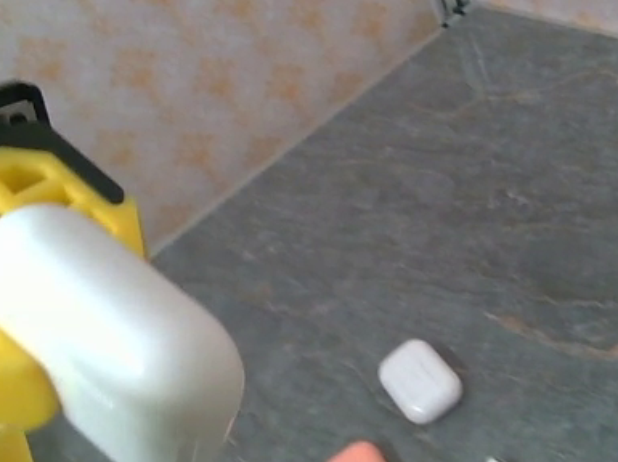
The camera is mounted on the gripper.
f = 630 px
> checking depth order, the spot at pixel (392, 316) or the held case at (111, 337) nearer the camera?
held case at (111, 337)
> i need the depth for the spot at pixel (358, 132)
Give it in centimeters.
70.5
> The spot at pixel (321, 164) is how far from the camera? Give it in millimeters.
696
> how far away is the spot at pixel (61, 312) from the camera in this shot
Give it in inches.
4.5
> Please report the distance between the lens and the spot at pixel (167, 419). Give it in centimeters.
11.0
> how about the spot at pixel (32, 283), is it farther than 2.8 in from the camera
Yes.
